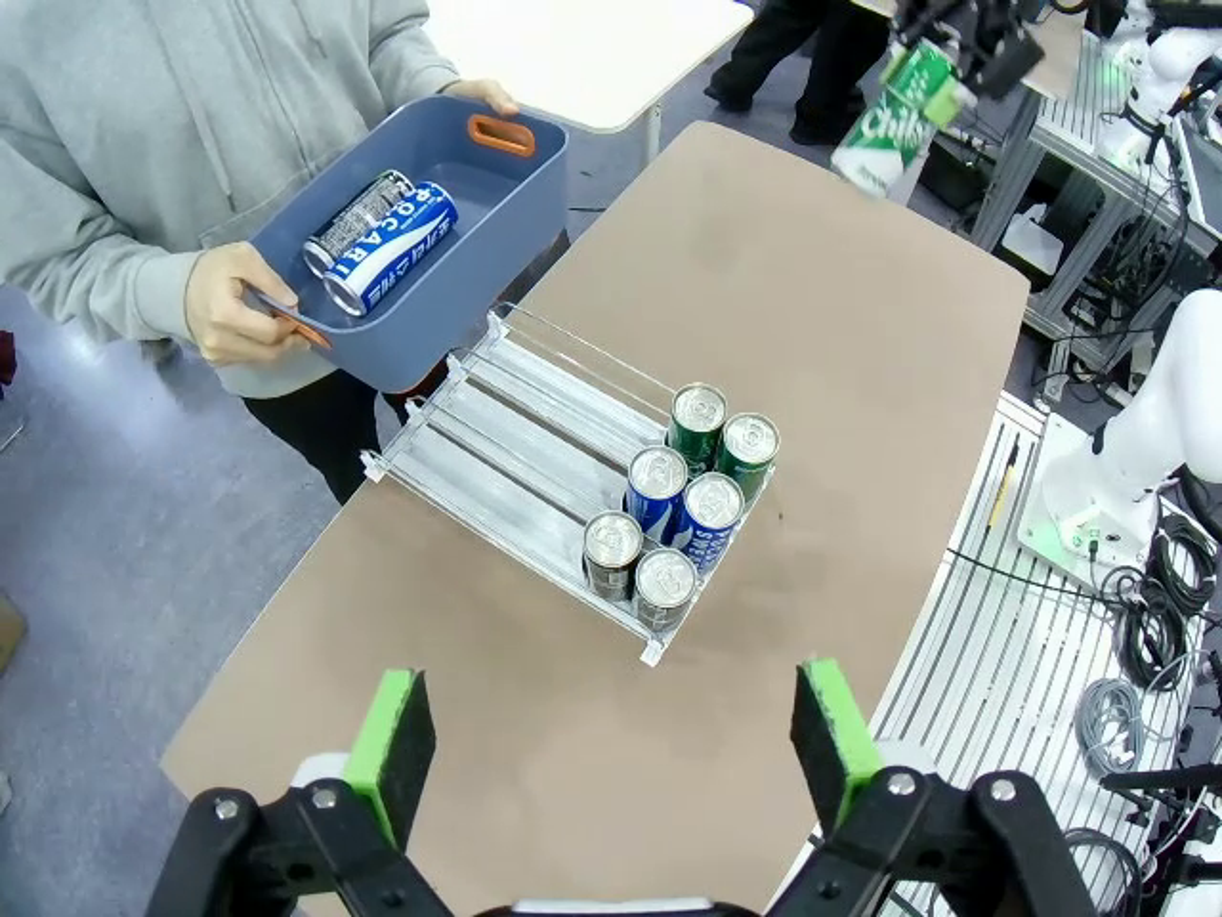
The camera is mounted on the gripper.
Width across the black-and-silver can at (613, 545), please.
4.7 cm
